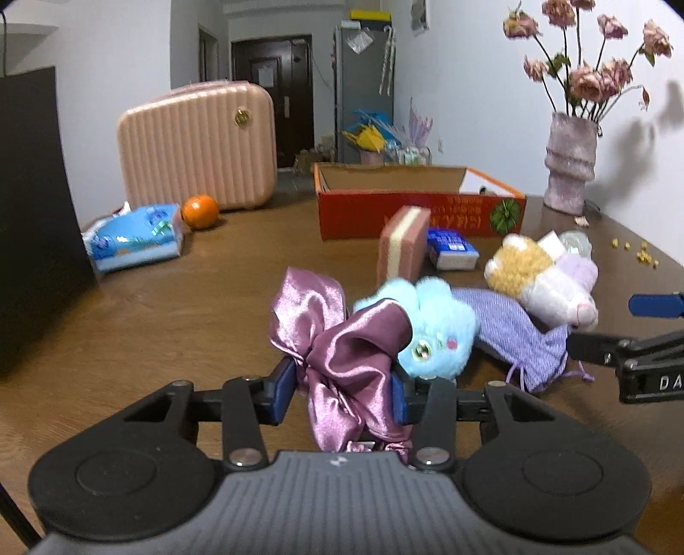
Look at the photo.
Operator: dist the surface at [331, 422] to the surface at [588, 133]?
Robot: 77.9 cm
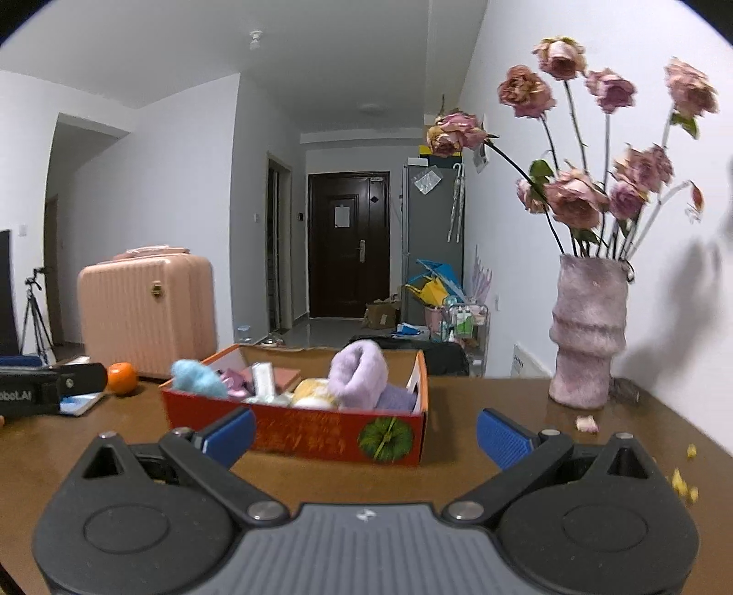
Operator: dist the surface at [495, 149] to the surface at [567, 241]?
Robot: 73.6 cm
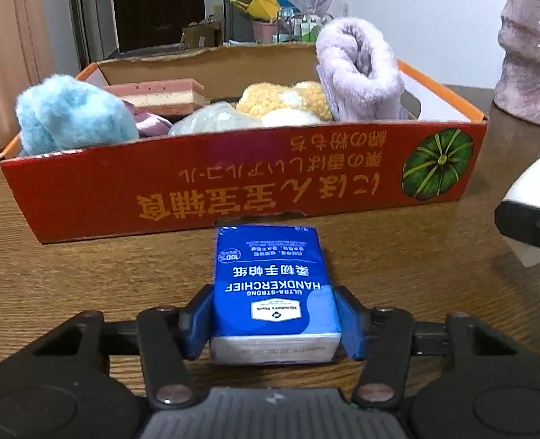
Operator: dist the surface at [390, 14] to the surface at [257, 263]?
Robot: 133.6 cm
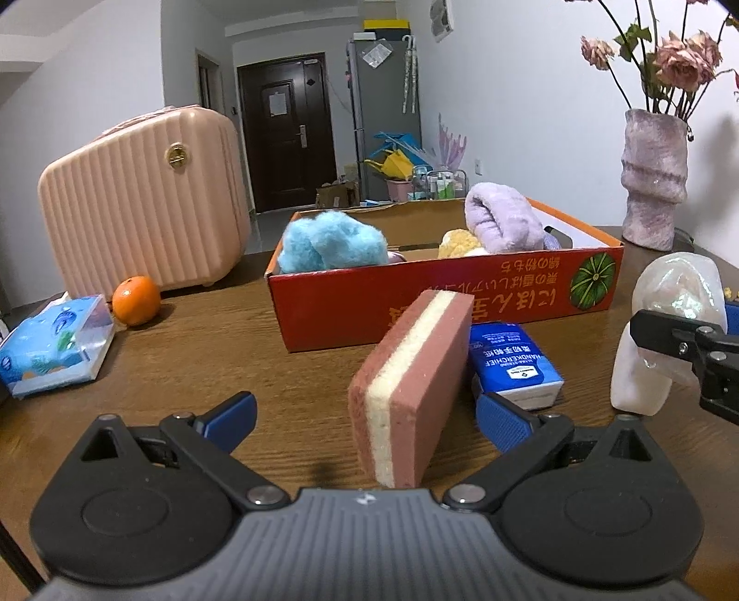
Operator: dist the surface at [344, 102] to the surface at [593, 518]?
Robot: 478.7 cm
